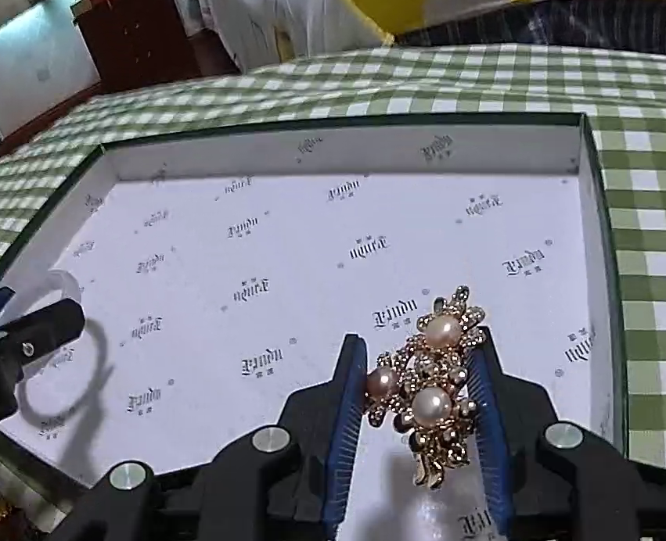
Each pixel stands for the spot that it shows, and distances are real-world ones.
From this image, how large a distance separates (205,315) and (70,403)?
0.087 metres

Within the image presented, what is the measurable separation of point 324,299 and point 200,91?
311 millimetres

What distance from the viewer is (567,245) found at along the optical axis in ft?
0.633

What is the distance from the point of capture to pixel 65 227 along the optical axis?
30.4cm

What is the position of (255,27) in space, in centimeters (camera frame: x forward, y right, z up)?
(76.7, -15.1, 42.3)

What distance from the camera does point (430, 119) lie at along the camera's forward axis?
231 mm

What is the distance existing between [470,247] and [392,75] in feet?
0.763

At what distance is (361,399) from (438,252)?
0.119 metres

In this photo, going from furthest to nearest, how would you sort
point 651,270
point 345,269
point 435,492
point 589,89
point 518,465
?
point 589,89
point 345,269
point 651,270
point 435,492
point 518,465

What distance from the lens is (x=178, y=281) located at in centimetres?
24.7

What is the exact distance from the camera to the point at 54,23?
6.241 ft

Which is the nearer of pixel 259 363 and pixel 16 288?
pixel 259 363

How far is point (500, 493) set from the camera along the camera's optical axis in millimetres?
70

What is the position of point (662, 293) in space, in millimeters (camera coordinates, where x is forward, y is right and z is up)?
(164, 134, -12)

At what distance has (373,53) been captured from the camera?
40.8cm

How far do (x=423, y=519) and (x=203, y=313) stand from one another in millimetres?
140

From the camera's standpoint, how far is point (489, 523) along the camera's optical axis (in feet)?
0.425

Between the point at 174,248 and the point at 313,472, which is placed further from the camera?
the point at 174,248

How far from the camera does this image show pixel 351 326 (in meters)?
0.199

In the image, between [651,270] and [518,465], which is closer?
[518,465]

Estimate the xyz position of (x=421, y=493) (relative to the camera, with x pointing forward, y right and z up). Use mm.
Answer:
(144, 26, -74)

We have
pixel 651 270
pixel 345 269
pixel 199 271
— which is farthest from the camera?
pixel 199 271

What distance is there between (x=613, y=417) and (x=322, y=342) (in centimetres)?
11.7
